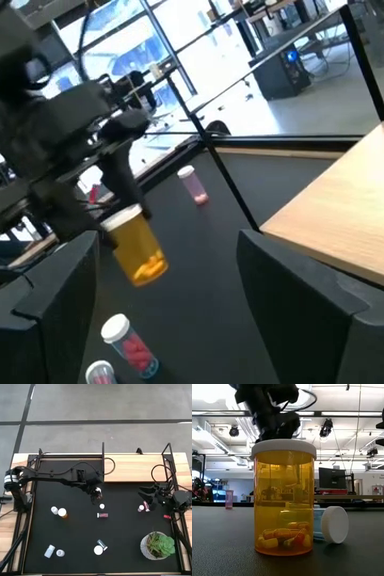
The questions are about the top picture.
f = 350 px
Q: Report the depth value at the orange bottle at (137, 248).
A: Roughly 0.31 m.
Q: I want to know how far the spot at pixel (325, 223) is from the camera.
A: Roughly 0.31 m.
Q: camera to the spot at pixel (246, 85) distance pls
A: Roughly 3.81 m.
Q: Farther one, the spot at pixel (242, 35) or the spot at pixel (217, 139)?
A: The spot at pixel (242, 35).
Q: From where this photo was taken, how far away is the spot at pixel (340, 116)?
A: Roughly 2.61 m.
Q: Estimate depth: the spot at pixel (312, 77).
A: Roughly 3.63 m.
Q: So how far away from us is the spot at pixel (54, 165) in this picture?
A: Roughly 0.29 m.
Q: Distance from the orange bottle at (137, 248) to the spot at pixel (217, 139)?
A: Roughly 0.53 m.
